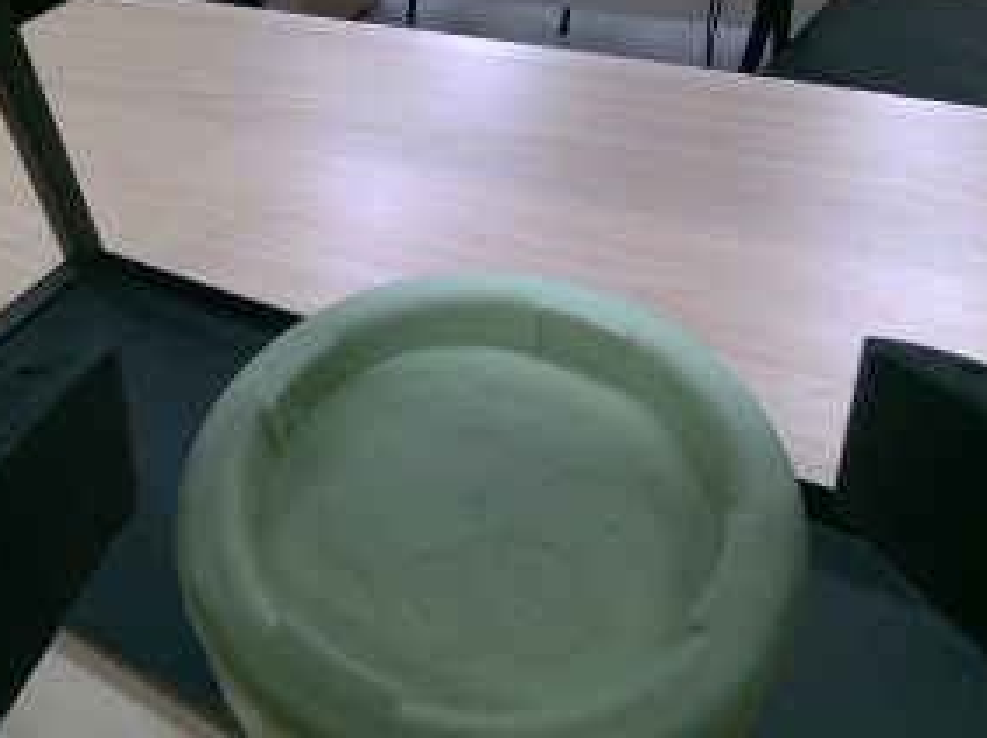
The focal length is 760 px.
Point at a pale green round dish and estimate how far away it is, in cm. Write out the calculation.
Location: (495, 533)
Edge pixels: (183, 505), (799, 505)
Span in the image = 799 - 183 = 616 px
Real span: about 7.4 cm
Distance = focal length * real span / span in the image = 760 * 7.4 / 616 = 9.1 cm
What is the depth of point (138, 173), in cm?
33.4
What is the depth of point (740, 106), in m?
0.346
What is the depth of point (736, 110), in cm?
34.4
